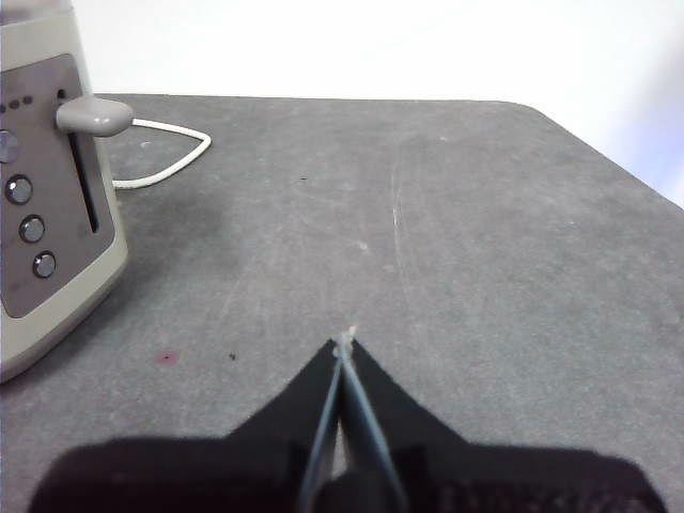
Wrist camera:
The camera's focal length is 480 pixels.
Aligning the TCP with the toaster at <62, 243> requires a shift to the left.
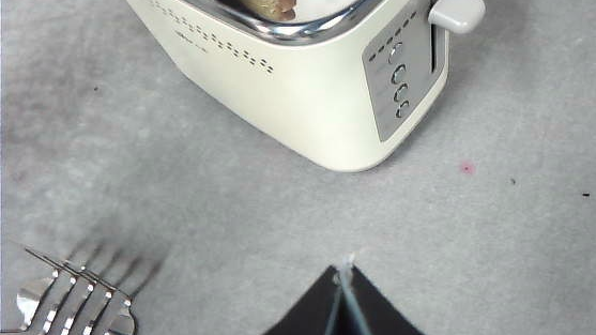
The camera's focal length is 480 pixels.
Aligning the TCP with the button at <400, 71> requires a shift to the right.
